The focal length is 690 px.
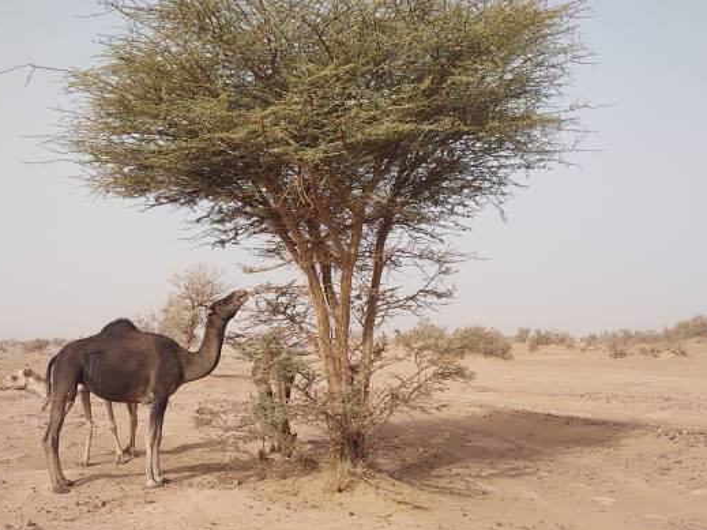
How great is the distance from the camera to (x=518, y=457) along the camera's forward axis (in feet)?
43.2

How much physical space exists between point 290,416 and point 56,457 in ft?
10.9

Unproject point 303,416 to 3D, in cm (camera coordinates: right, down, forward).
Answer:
(-66, 195, 887)

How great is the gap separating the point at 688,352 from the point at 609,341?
6.19 m

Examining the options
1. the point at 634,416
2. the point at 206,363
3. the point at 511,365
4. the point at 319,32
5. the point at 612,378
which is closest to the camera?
the point at 319,32

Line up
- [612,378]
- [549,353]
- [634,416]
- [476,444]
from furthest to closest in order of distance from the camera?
[549,353] > [612,378] > [634,416] > [476,444]

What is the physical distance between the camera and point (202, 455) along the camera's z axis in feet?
39.1

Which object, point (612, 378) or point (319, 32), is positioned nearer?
point (319, 32)

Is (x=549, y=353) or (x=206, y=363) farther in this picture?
(x=549, y=353)

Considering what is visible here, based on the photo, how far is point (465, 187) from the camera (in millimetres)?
10147

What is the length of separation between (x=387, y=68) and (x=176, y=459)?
7427 mm

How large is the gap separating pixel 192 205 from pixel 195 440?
230 inches

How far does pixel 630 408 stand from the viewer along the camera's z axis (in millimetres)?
20806

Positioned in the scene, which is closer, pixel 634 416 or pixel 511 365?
pixel 634 416

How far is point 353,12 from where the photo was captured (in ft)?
26.7

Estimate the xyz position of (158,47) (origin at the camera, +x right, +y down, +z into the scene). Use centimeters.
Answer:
(-239, -268, 821)

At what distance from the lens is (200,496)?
27.1 ft

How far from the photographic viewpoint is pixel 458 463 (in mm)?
12183

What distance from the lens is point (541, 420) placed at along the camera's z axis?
1705 centimetres

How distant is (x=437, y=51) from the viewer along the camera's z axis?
8491 mm

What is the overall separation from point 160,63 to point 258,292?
322cm

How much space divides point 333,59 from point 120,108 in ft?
9.56

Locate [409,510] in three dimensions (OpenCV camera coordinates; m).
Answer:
(0.65, 2.95, 8.43)
